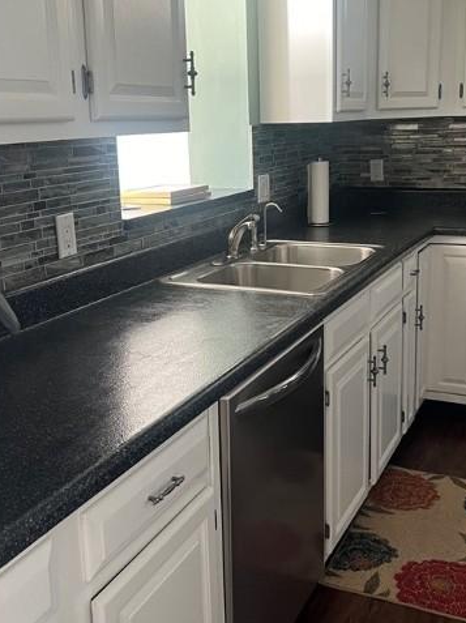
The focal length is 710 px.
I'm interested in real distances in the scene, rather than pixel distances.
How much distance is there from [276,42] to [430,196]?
130 cm

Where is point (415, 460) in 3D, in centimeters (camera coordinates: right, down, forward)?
(76, 62, 296)

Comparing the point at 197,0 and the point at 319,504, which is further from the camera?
the point at 197,0

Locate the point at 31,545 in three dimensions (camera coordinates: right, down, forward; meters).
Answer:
(-0.27, 0.31, 0.98)

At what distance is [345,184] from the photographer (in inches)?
151

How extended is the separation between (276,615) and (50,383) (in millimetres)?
848

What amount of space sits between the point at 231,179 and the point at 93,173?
3.46 ft

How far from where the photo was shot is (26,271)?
1.78m

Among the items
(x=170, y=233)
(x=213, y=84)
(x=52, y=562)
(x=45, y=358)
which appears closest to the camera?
(x=52, y=562)

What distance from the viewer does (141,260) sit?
2.17 meters

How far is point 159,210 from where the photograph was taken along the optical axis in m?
2.32

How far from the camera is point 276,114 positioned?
287 cm

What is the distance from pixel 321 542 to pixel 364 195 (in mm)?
2191

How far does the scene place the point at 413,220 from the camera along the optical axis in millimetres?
3230

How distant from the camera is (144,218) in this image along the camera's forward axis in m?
2.22

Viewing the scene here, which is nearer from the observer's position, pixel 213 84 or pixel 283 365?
pixel 283 365

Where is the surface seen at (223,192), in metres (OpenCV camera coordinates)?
(-0.04, -0.48, 2.80)

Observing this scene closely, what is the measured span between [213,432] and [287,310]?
1.71 ft

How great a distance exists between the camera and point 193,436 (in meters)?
1.36

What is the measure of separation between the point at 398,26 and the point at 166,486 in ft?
8.77

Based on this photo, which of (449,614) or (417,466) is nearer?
(449,614)

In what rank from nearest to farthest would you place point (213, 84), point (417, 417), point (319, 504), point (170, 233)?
point (319, 504), point (170, 233), point (213, 84), point (417, 417)

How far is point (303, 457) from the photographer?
183cm
